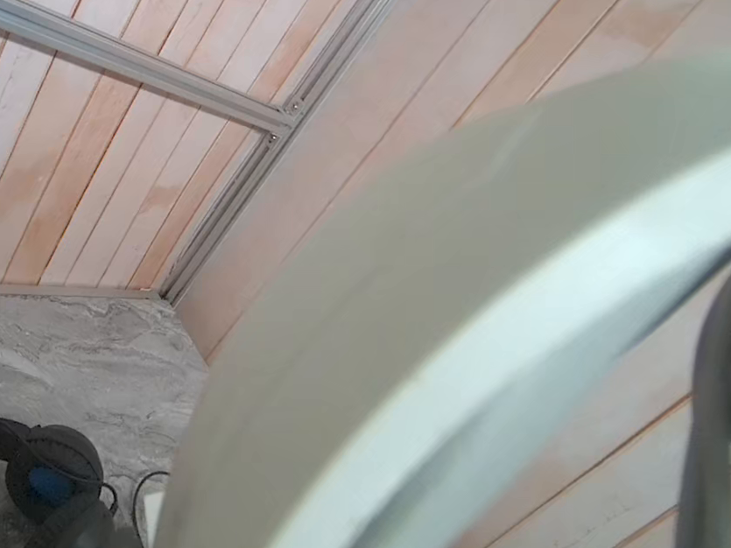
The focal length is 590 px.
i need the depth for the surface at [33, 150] The surface at [33, 150] sits about 27.0 in away.
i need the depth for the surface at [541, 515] The surface at [541, 515] sits about 33.3 in away.
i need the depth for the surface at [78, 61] The surface at [78, 61] sits about 25.7 in away.
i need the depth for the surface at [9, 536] The surface at [9, 536] sits about 21.3 in away.
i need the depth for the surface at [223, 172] The surface at [223, 172] sits about 38.9 in away.
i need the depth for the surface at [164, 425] The surface at [164, 425] sits about 32.2 in away.
